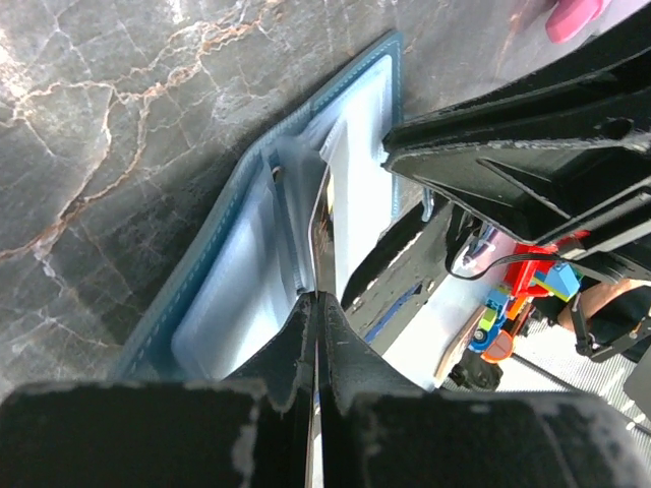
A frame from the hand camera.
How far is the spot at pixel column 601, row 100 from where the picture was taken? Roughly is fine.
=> The depth is 17 cm.
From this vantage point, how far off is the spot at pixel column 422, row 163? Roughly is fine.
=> Around 17 cm.
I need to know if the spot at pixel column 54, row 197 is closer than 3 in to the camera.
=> nope
